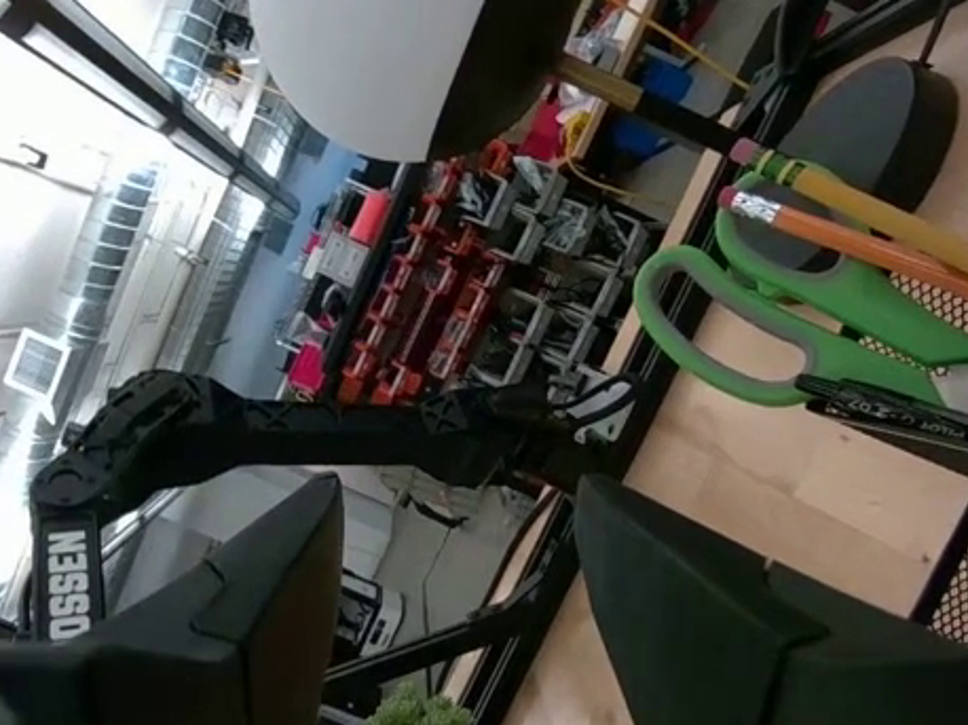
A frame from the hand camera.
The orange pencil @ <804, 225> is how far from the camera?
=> roughly 20.7 centimeters
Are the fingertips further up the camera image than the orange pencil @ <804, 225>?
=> no
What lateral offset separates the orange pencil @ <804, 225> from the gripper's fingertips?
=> 11.5 centimeters right
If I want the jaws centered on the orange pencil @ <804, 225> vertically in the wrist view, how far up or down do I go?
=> 2.9 centimeters up
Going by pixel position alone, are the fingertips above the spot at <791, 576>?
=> yes
